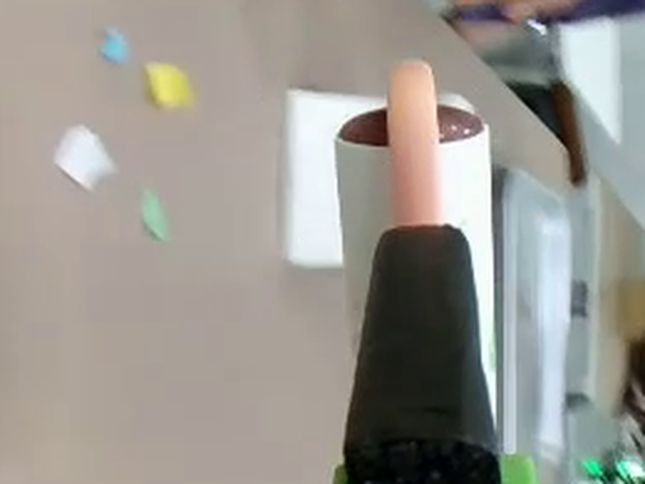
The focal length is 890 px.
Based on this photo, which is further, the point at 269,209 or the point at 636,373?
the point at 636,373

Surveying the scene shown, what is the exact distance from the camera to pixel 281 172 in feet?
1.748

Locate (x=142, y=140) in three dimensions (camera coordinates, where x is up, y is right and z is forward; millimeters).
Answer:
(48, -85, 413)

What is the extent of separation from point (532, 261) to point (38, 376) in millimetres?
827

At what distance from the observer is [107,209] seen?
389 mm

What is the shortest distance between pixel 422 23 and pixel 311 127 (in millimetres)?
259

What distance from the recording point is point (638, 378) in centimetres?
106.3

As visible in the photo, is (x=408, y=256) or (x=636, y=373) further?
(x=636, y=373)

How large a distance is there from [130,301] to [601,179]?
7.303ft

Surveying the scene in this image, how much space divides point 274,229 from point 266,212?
13mm

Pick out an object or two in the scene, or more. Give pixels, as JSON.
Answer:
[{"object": "white lint roller", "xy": [467, 209]}]

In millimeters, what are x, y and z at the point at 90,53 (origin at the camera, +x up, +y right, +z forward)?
(82, -102, 379)

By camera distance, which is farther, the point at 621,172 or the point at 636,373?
the point at 621,172

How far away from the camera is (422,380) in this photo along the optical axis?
4.56 inches

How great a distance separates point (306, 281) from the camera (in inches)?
22.06

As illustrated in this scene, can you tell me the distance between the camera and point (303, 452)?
547 mm

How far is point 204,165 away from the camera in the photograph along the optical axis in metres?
0.459

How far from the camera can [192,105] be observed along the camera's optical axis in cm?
44.8
